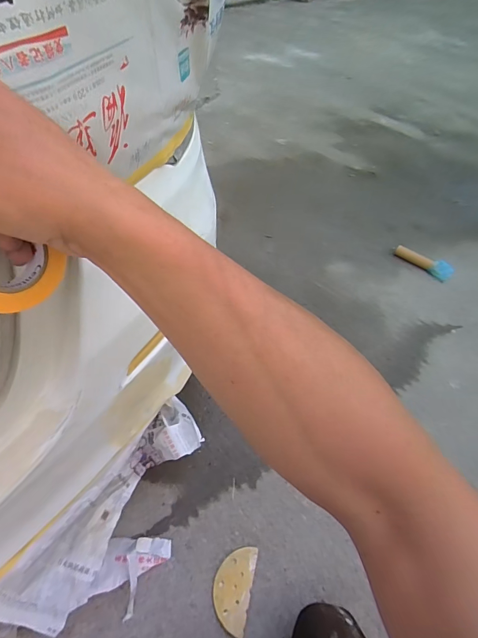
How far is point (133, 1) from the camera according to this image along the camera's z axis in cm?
23.9

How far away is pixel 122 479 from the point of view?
2.035ft

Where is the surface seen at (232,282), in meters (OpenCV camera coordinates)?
(-0.004, -0.019, 0.181)

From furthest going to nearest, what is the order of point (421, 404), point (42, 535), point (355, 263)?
point (355, 263) → point (421, 404) → point (42, 535)

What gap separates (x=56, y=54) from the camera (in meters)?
0.20

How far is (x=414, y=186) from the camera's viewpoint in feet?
4.39

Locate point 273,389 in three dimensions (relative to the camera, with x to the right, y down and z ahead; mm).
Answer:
(18, 36, 182)

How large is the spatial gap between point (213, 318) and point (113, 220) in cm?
6.6

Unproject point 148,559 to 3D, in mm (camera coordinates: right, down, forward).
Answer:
(-183, 489, 715)

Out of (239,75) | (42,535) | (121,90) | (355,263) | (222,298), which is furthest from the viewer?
(239,75)

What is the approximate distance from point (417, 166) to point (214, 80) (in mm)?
1267

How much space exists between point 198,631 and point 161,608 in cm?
8.1

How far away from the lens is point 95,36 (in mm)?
221

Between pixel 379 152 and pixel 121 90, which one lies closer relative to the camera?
pixel 121 90

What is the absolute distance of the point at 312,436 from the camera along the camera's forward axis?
183 millimetres

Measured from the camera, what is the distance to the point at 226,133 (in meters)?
1.70

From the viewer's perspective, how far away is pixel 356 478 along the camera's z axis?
18.9 centimetres

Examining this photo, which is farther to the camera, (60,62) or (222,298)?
(60,62)

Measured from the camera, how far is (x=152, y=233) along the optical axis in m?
0.17

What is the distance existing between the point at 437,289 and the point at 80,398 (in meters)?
1.15

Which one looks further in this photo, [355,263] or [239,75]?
[239,75]

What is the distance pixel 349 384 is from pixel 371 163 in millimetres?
1618

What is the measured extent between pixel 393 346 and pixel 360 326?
0.11 meters
